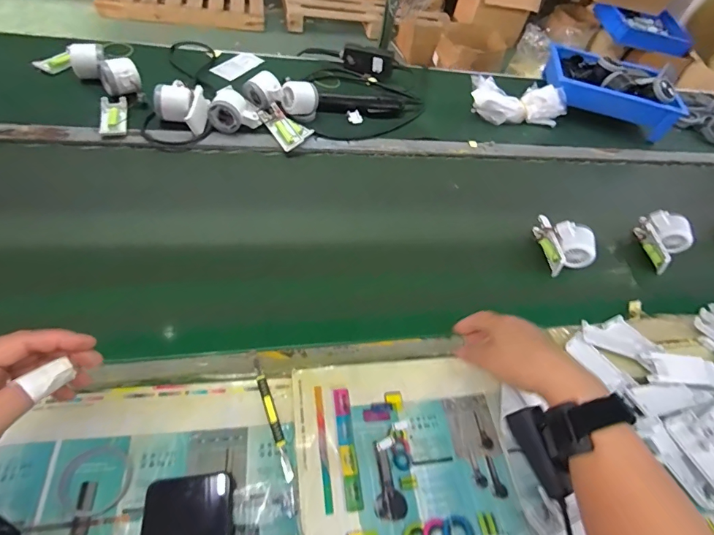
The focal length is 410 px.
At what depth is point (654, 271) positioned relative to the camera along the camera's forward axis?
2.402 feet

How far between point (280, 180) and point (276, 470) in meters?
0.48

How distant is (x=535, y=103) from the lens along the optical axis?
93.2 cm

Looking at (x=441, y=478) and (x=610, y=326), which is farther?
(x=610, y=326)

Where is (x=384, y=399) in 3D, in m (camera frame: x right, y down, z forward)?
(0.033, 0.158, 0.496)

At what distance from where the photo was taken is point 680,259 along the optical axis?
75.5cm

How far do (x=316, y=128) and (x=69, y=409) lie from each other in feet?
2.03

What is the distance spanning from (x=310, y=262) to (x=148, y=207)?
0.894 ft

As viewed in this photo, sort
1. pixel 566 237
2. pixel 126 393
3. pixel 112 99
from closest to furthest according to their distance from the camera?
pixel 126 393 → pixel 566 237 → pixel 112 99

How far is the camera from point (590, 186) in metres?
0.86

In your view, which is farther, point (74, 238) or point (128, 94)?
point (128, 94)

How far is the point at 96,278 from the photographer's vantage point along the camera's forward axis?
0.57m

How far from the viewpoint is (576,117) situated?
993mm

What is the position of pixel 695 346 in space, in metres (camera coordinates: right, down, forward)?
(0.507, 0.119, 0.617)

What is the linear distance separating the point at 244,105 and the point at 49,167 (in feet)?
1.08

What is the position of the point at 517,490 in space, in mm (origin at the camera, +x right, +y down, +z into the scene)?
(178, 246, 458)

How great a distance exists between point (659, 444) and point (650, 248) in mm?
383

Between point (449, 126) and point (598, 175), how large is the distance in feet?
1.11

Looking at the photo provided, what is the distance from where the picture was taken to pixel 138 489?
404mm

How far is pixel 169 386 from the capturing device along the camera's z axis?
46.2cm

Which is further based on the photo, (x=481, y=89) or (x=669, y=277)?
(x=481, y=89)

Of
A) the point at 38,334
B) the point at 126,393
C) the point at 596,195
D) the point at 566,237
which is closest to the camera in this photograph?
the point at 38,334

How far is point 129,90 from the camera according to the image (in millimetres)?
747
